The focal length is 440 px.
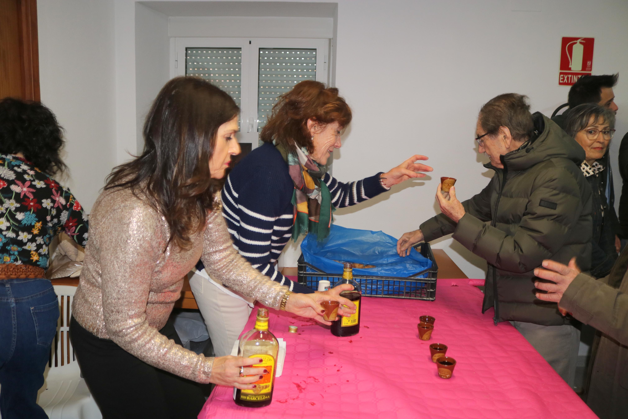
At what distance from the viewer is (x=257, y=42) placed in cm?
357

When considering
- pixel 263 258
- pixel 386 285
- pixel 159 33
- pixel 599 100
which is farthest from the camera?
pixel 159 33

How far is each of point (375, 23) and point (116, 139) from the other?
2.13m

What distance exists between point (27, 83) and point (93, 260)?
180cm

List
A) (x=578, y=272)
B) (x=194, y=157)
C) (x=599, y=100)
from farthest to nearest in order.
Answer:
1. (x=599, y=100)
2. (x=578, y=272)
3. (x=194, y=157)

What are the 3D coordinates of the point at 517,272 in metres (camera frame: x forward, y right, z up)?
(1.66, 0.77, -0.24)

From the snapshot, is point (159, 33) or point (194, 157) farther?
point (159, 33)

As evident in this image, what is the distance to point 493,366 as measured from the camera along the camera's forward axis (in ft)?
4.53

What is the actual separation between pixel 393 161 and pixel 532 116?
1.53 m

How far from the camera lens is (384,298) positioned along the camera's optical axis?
6.33 ft

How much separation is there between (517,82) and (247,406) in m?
2.99

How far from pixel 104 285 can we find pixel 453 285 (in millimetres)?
1616

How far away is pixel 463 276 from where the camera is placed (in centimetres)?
263

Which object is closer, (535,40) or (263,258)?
(263,258)

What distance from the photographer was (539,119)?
1.78 m

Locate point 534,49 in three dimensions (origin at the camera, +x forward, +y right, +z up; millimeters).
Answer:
(3123, 1575, 1138)

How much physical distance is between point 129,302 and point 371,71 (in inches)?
103

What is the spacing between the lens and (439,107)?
3.21 metres

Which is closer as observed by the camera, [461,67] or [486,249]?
[486,249]

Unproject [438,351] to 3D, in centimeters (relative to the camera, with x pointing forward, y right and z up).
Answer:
(139, 40, -45)

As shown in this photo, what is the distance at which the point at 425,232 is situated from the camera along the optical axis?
2162 millimetres

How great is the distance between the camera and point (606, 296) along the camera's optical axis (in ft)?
4.06

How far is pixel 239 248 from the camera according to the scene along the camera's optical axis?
5.34ft
